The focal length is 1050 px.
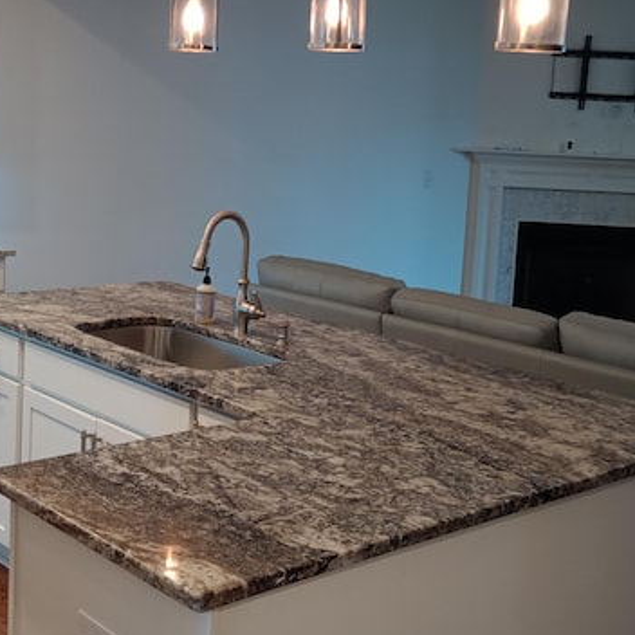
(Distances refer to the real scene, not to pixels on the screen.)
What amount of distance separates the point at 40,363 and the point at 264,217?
3428mm

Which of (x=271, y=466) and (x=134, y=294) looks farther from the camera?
(x=134, y=294)

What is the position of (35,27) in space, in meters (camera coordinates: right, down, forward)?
(-1.43, -1.46, 5.12)

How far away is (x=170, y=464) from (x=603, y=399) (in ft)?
3.93

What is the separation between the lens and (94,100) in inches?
214

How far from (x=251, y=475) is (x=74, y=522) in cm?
38

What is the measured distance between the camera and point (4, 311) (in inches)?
129

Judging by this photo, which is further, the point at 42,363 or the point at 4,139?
the point at 4,139

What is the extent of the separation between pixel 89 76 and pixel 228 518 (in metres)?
4.10

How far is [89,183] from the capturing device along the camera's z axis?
5514mm

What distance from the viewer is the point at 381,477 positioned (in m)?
2.00

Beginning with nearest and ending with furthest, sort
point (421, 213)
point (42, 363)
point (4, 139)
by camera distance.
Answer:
point (42, 363) < point (4, 139) < point (421, 213)

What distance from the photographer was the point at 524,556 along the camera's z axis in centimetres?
210

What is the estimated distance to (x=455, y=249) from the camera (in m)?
7.75

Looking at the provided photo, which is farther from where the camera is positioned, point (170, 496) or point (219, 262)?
point (219, 262)

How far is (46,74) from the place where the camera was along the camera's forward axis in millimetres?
5215

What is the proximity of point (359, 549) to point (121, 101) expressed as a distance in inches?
170

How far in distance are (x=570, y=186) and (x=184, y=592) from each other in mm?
6604

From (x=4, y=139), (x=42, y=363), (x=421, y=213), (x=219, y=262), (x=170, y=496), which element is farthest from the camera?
(x=421, y=213)

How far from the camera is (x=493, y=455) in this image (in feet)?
7.09

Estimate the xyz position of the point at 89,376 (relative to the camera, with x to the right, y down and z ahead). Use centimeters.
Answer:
(-64, 16, 292)

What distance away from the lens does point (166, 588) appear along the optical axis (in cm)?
151

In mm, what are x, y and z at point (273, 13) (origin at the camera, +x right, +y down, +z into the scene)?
(-263, -1834, 6206)
